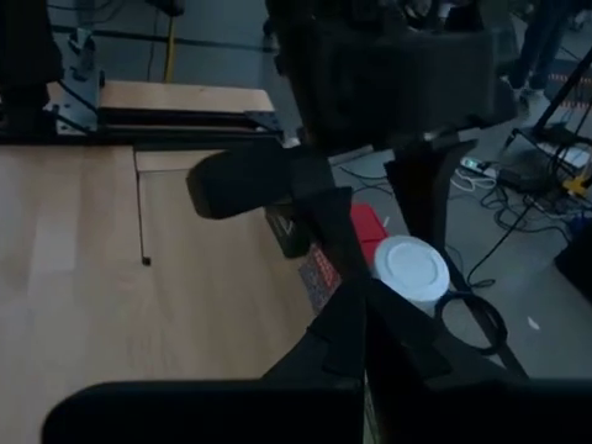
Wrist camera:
Question: Quick one: depth of the surface at (253, 287)?
Answer: Approx. 34.4 cm.

Question: The surface at (485, 30) and the surface at (585, 338): which is further from the camera?
Answer: The surface at (585, 338).

Question: Does the surface at (358, 54) or the surface at (120, 26) sit farther from the camera?
Answer: The surface at (120, 26).

Question: what's the real distance the surface at (120, 26) to the surface at (555, 207)
Answer: Approx. 272.9 cm.

